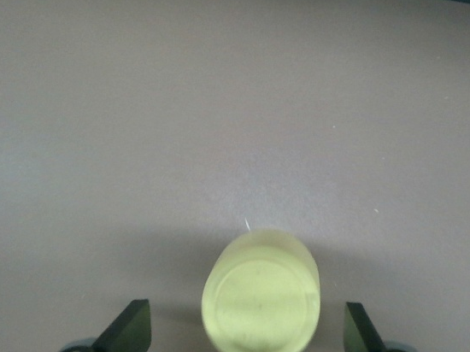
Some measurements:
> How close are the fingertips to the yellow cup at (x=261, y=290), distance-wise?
2.1cm.
